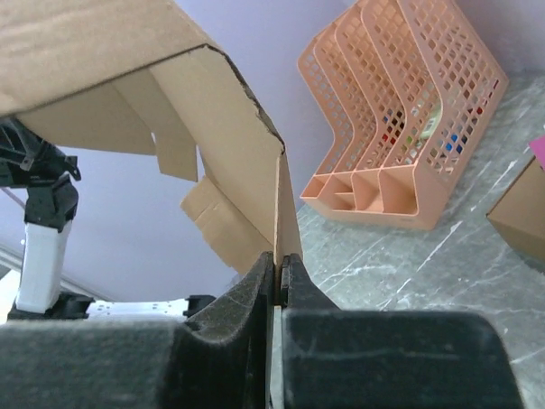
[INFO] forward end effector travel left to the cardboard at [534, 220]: 14.5cm.
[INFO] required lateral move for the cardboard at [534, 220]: Right.
